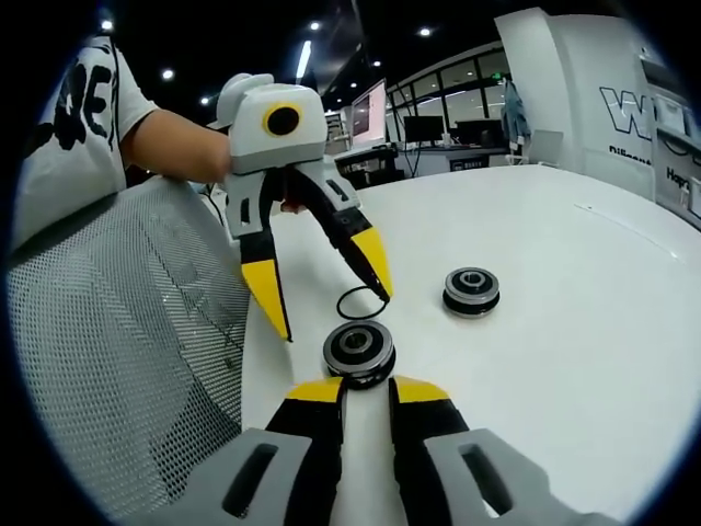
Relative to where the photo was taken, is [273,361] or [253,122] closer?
[253,122]

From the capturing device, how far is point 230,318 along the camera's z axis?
201mm

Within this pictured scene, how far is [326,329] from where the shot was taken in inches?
6.79

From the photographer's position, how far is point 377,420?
10.2cm

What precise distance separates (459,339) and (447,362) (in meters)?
0.021

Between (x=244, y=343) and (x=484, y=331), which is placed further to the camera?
(x=244, y=343)

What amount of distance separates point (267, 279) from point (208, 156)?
19.7cm

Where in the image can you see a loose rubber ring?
(363, 302)

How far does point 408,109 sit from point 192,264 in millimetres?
4761

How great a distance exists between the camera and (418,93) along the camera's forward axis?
10.862 feet

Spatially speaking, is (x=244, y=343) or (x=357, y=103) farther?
(x=357, y=103)

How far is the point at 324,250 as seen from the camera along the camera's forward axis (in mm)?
307

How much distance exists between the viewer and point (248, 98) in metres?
0.109

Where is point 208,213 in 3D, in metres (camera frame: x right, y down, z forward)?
(-0.218, -0.081, 0.275)

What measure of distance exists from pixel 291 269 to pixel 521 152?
2529 mm

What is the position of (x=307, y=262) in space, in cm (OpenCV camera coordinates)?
(-6.7, -0.9, 28.5)

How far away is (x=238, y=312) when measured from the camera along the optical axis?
0.216 m

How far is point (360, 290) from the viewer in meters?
0.210
